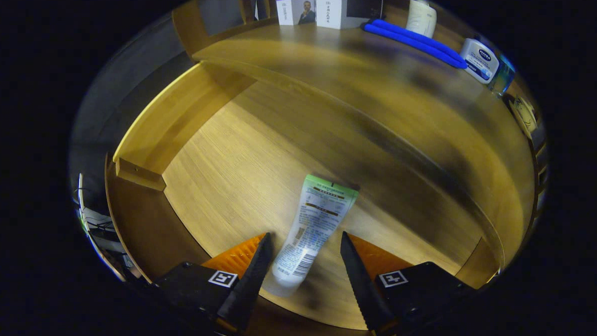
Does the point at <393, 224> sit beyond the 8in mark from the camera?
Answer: nope
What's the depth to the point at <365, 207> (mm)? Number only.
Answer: 153
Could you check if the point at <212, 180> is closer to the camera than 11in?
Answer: yep
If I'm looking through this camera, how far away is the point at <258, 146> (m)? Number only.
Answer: 0.194
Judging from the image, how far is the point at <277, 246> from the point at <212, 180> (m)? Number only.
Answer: 0.118
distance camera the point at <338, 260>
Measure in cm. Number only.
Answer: 13.6
